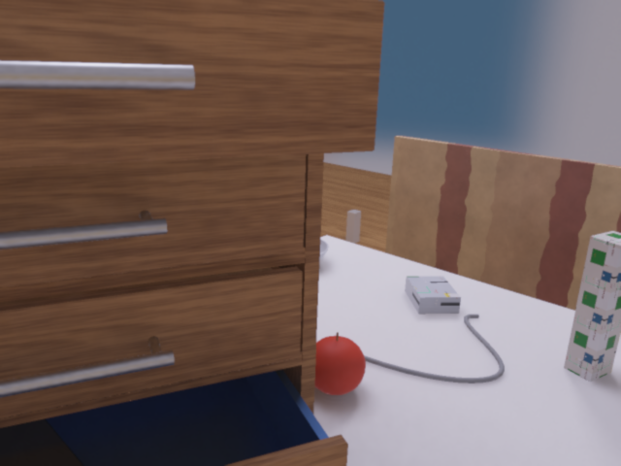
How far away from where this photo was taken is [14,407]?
1.292ft

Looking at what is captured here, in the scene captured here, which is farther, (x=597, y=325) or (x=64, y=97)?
(x=597, y=325)

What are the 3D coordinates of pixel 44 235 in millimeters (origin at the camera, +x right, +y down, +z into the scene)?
(-166, 2, 334)

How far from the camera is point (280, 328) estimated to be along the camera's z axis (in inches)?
18.38

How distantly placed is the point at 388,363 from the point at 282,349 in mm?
256

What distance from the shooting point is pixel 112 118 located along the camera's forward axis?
0.264 meters

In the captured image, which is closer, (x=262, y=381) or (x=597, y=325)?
(x=262, y=381)

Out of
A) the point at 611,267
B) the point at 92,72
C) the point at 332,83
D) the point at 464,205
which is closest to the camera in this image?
the point at 92,72

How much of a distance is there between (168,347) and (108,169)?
14.9 cm

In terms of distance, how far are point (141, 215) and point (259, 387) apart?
275 millimetres

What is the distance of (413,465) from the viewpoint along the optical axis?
1.726 feet

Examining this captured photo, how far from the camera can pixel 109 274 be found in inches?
15.47

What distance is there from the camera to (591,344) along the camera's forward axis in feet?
2.181

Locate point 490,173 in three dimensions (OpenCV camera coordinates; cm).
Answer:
(39.8, -13.2, 118.7)

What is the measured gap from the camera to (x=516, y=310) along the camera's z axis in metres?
0.864

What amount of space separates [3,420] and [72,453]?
0.105m

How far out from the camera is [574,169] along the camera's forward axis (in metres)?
1.070

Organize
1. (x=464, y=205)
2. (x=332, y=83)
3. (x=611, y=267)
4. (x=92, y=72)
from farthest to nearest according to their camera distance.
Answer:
(x=464, y=205) > (x=611, y=267) > (x=332, y=83) > (x=92, y=72)

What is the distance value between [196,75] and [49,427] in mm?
417

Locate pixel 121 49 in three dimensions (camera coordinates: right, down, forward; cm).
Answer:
(-9.0, -8.8, 25.7)

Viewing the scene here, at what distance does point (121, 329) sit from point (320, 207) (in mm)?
187

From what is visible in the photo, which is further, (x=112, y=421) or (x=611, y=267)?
(x=611, y=267)

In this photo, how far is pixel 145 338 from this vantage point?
1.375ft
